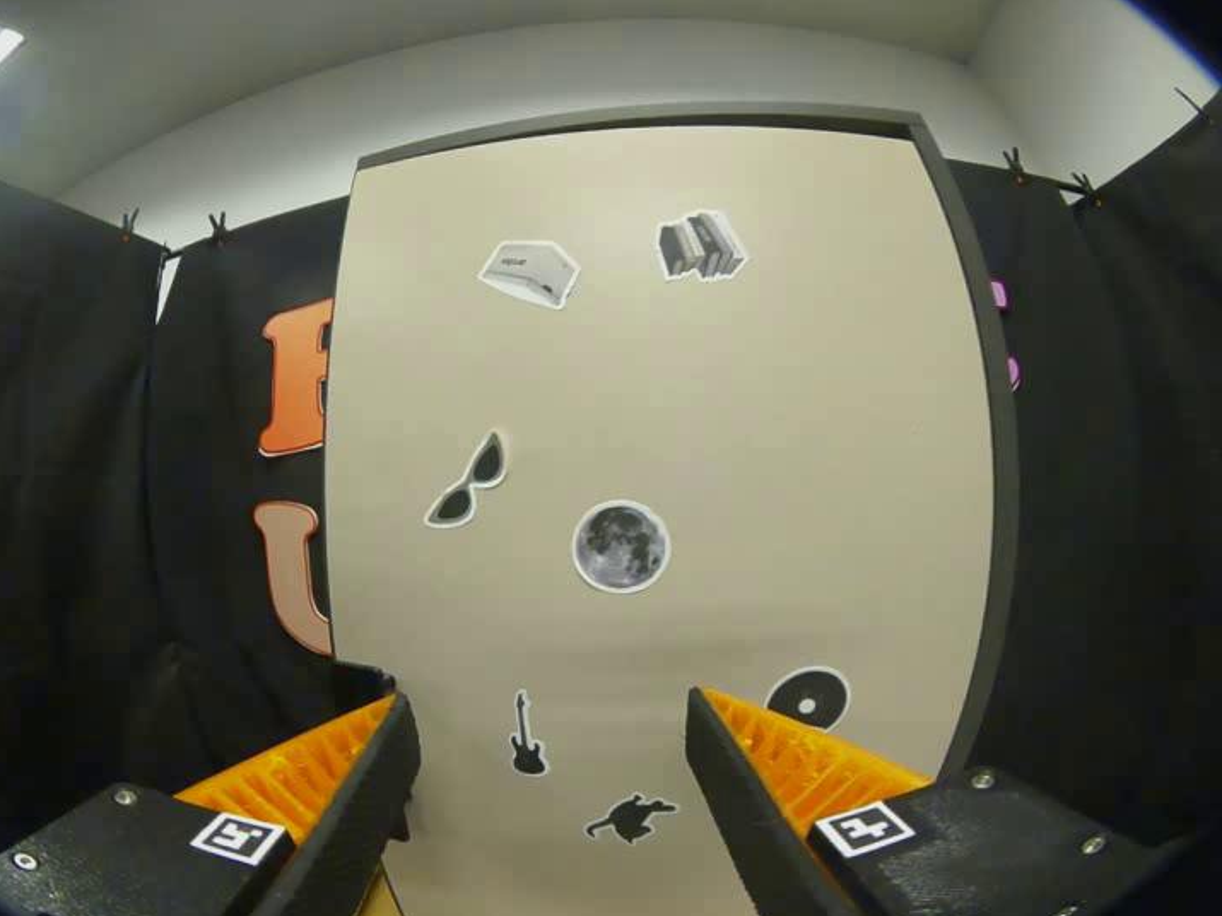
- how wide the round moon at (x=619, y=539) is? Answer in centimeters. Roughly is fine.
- Close to 5 cm.
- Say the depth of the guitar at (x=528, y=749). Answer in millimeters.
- 269 mm from the camera.
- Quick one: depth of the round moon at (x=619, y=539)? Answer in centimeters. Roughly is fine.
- It's roughly 27 cm from the lens.
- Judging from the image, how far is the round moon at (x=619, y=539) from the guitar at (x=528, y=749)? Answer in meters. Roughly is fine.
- Estimated: 0.14 m.
